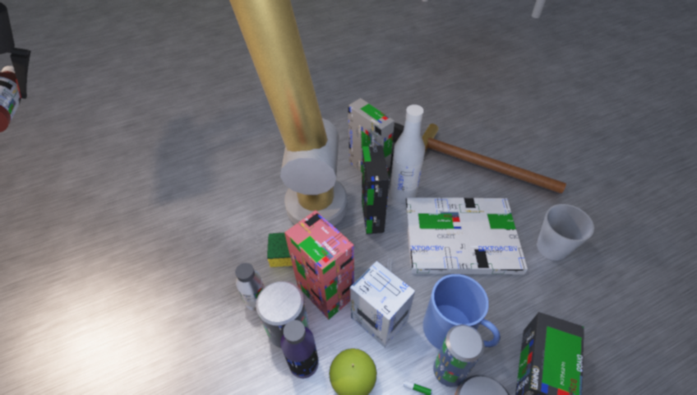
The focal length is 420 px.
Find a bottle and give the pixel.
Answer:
[8,96]

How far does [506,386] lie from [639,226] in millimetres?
464

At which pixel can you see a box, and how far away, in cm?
(368, 132), 84.7 cm

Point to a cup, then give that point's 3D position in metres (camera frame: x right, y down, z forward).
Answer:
(565,226), at (0.427, 0.057, 0.815)

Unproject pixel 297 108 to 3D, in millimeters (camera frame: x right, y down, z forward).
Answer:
(-80, -139, 649)

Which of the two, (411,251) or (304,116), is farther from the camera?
(411,251)

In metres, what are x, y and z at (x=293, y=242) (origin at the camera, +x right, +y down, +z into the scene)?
(-0.083, 0.068, 0.634)

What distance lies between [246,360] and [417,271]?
34.4 cm

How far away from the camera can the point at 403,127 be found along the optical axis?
3.244 ft

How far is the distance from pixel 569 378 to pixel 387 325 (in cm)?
26.9

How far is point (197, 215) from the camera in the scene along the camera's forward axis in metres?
0.89

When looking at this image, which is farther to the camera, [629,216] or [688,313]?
[629,216]

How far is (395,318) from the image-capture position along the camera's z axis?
2.121 ft

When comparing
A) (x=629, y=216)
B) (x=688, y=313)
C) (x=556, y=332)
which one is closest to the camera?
(x=556, y=332)

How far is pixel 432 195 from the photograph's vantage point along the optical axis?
918 mm

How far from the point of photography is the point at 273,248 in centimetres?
79.3

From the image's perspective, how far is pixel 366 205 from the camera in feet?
2.56

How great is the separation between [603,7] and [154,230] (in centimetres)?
157.6

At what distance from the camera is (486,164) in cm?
95.0

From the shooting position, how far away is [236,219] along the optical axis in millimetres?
884
